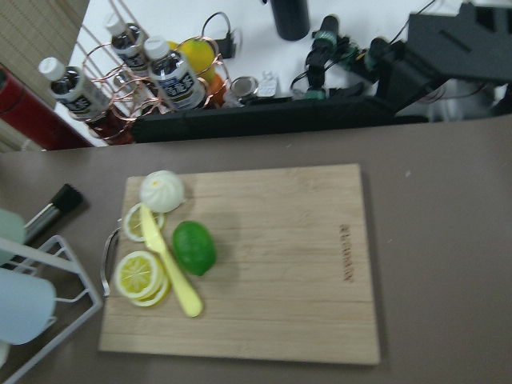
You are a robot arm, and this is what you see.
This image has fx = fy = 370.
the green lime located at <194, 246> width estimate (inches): 1.9
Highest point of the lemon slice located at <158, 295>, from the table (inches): 0.8
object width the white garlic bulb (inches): 2.2
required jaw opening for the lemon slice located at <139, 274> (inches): 2.4
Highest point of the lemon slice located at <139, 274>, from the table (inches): 1.2
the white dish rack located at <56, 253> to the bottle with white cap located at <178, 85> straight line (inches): 12.0
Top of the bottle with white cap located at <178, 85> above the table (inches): 3.9
